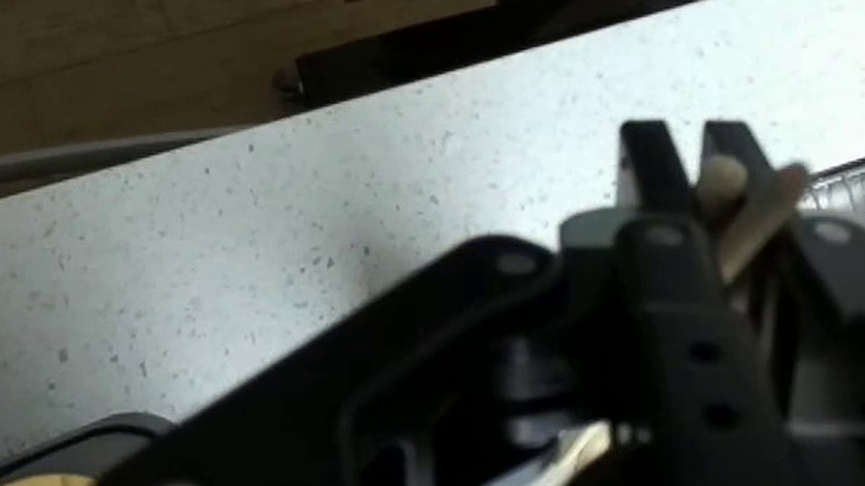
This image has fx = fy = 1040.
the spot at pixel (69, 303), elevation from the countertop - 0.0 cm
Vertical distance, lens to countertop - 48.3 cm
